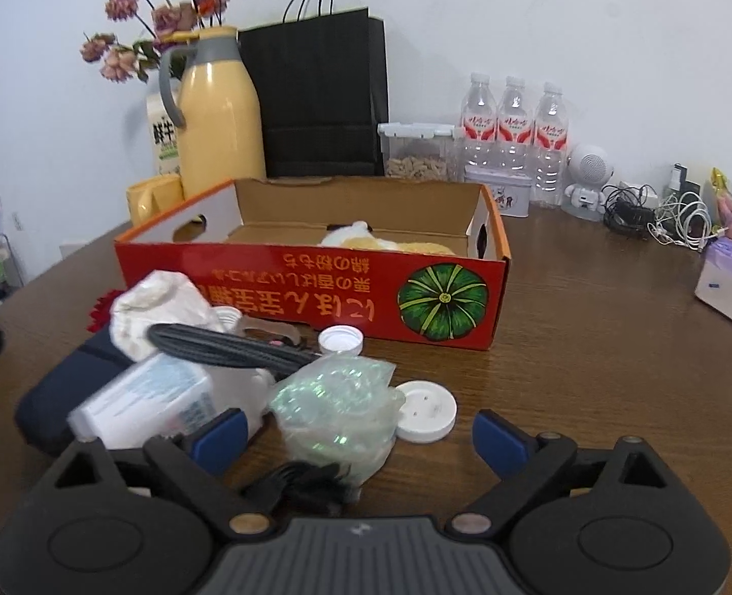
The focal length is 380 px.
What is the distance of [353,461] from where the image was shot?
157mm

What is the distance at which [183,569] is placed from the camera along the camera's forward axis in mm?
39

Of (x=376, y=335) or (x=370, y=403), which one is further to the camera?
(x=376, y=335)

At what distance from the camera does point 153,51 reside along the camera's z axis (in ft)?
1.801

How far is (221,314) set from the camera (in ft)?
0.903

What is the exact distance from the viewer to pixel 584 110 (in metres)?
0.541

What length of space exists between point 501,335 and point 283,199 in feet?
1.092

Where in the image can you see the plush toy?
(357, 237)

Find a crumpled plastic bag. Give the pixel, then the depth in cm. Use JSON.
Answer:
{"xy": [336, 412], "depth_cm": 15.5}

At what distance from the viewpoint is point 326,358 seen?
0.170 meters

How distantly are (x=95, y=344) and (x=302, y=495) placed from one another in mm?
173

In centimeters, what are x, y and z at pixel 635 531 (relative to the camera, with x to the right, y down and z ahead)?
(4.7, 3.9, 4.3)

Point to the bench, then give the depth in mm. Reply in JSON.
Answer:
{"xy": [590, 364], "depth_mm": 243}

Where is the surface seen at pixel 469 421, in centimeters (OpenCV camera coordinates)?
(6.0, 7.1, 20.5)

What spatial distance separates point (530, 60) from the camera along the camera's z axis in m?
0.527

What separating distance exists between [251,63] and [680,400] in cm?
75.1

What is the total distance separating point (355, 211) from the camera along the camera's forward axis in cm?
46.7

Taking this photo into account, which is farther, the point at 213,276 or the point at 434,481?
the point at 213,276

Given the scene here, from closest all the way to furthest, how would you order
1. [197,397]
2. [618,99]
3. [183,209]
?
[197,397]
[183,209]
[618,99]

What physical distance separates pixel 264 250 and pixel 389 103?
1.699 feet
